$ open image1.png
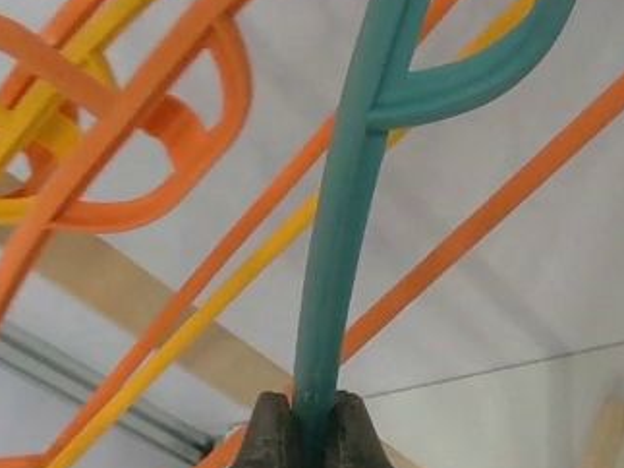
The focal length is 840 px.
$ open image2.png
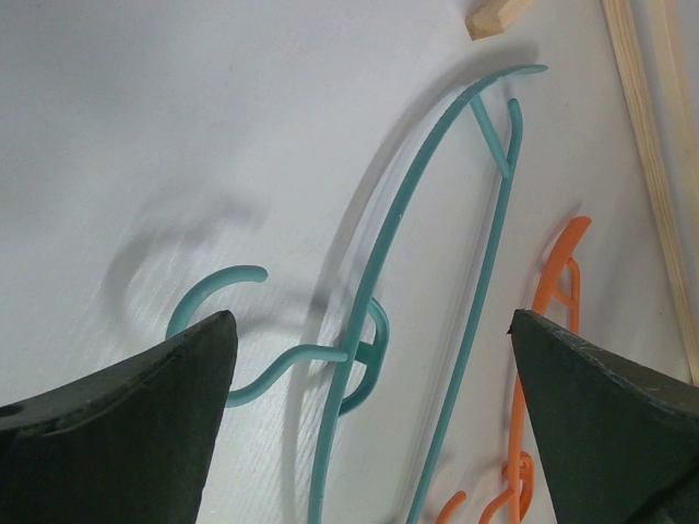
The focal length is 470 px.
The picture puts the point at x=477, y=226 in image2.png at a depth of 29 cm.
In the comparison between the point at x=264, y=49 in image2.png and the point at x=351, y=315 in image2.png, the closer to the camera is the point at x=264, y=49 in image2.png.
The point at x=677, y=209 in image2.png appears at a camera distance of 42 cm.
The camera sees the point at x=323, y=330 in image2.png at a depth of 24 cm.
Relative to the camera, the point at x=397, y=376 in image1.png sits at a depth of 73 cm.
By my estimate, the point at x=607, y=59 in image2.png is 35 cm from the camera.
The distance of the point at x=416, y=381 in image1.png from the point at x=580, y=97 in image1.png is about 34 cm.
